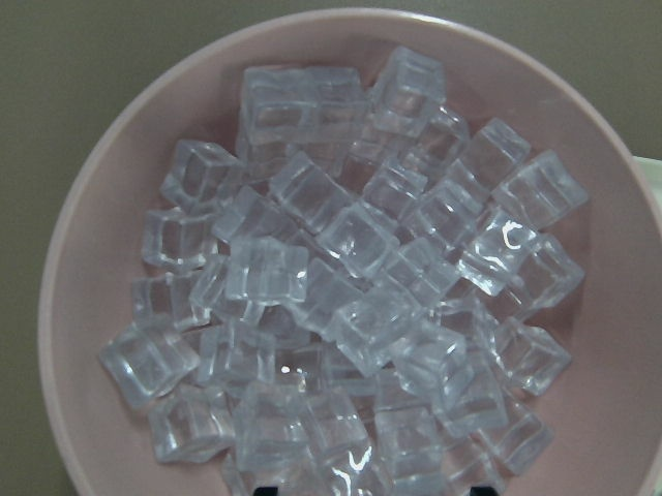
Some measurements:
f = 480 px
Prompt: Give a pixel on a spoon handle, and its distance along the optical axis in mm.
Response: I can't answer that: there isn't a spoon handle in the photo.

